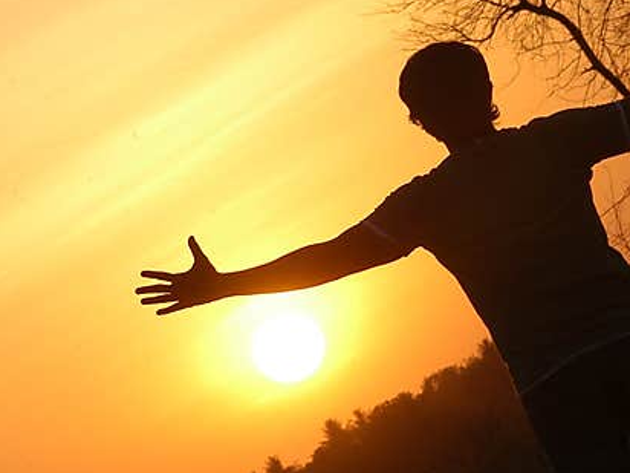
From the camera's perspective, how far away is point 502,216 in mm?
4303

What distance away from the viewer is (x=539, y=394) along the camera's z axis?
4242 millimetres

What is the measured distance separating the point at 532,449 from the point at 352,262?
16509mm

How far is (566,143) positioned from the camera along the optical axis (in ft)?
14.3

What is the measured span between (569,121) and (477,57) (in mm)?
348

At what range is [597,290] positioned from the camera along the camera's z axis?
4.20 m

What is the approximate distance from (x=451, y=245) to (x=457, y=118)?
1.28 ft

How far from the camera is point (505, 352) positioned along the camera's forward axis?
173 inches

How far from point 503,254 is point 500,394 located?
84.9ft

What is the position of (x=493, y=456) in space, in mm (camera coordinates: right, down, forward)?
(2645, 3275, 21688)

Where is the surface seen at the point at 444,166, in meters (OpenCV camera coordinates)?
(0.39, -0.21, 4.45)

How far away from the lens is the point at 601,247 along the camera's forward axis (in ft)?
14.1

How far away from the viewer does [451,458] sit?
24.2 metres

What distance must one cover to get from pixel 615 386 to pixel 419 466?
21.2 m

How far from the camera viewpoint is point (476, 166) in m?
4.40

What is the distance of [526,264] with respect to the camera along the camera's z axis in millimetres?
4251

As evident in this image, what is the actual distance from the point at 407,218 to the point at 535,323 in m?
0.53

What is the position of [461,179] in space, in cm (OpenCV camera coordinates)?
(44, -17, 439)
